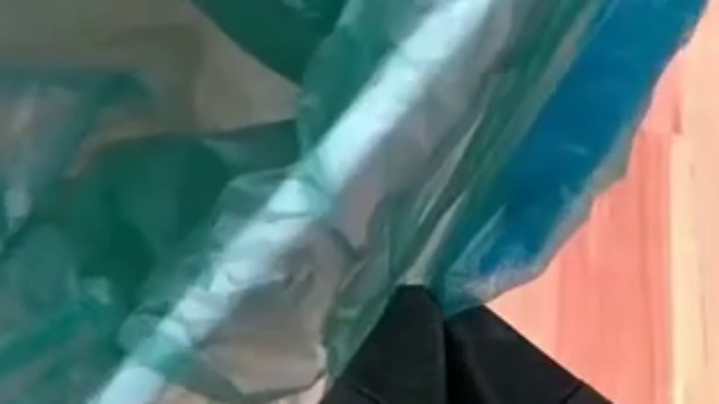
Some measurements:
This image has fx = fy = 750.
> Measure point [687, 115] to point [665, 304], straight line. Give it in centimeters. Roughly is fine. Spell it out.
Nine centimetres.
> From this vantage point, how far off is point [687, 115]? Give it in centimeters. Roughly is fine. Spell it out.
Thirty-six centimetres.
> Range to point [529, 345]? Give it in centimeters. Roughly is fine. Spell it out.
Nine centimetres.
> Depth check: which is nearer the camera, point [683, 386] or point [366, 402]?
Point [366, 402].
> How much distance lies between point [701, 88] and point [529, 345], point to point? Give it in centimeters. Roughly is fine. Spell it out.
Thirty-three centimetres.
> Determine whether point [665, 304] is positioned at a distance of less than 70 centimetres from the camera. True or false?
True.
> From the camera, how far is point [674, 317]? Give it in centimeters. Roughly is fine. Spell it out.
Thirty-four centimetres.
